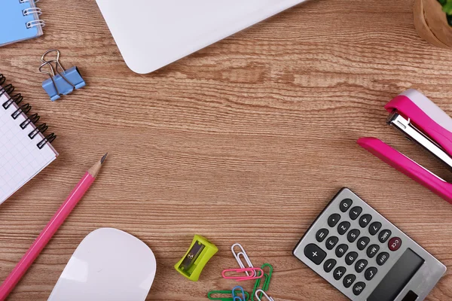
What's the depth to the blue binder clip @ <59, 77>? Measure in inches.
The camera is 16.1 in from the blue binder clip @ <59, 77>.
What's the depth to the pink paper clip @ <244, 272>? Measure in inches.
The camera is 16.6 in from the pink paper clip @ <244, 272>.
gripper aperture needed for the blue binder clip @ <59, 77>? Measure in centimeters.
I'd say 2.5 cm.
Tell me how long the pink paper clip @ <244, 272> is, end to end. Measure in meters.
I make the pink paper clip @ <244, 272> about 0.028 m.
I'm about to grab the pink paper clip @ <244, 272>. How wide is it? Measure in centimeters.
It measures about 0.8 cm.
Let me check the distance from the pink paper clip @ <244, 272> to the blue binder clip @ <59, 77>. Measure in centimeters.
Around 17.9 cm, point to point.
